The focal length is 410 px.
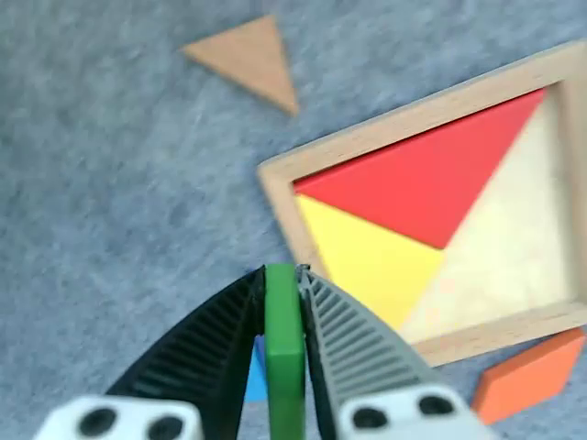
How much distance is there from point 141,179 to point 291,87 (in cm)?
7.4

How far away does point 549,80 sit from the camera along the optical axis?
0.476ft

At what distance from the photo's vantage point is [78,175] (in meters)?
0.176

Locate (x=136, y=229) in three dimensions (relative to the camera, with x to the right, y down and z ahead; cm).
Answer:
(-7.1, 0.4, 18.6)

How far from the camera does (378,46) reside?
0.152 metres

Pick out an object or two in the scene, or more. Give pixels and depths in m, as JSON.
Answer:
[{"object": "red triangle", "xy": [422, 175], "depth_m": 0.161}, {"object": "tan triangle", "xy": [249, 60], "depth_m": 0.151}]

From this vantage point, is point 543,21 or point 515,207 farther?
point 515,207

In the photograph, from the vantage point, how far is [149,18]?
152 mm

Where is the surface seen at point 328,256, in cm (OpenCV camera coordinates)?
(1.5, 1.5, 17.8)

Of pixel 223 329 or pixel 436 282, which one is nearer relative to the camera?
pixel 223 329

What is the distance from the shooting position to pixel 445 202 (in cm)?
16.4

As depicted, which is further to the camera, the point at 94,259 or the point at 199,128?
the point at 94,259

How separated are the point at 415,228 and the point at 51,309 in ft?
0.586

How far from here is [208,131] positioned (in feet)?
0.548

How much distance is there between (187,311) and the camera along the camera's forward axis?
0.204m

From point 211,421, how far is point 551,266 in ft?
0.553

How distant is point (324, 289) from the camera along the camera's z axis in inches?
4.59

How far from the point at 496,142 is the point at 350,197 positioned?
0.187 feet
